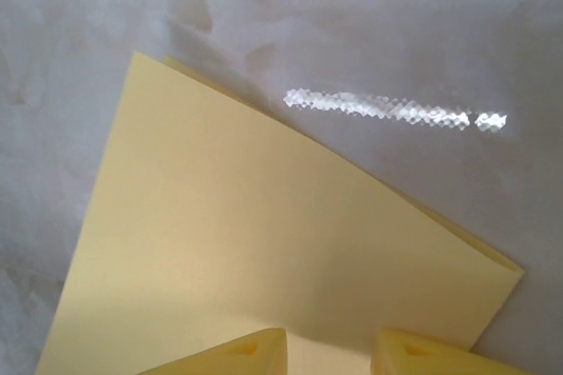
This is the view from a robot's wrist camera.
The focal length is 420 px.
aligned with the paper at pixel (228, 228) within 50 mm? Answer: Yes
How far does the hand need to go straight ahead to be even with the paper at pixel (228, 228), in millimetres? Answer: 22
